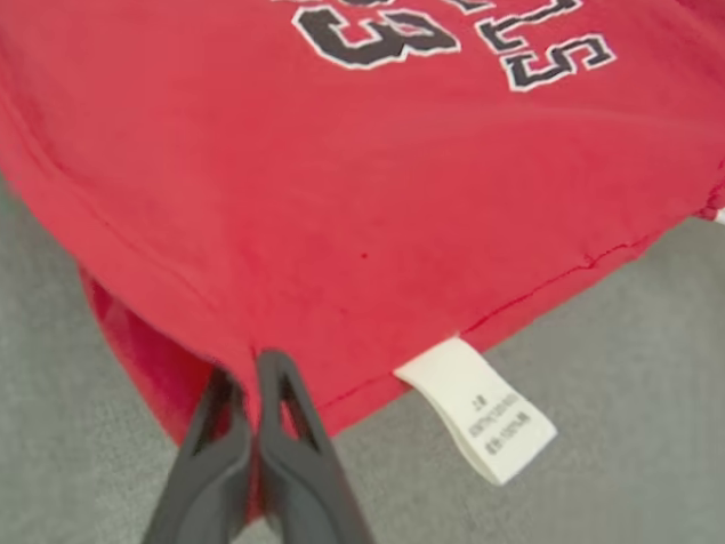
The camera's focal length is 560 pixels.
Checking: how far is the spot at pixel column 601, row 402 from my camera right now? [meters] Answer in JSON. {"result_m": 0.277}
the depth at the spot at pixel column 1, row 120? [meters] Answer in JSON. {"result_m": 0.153}
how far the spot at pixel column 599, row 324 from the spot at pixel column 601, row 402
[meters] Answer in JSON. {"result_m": 0.038}
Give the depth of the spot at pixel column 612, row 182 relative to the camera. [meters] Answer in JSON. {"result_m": 0.251}
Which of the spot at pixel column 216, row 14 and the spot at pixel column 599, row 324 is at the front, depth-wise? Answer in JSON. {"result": "spot at pixel column 216, row 14"}
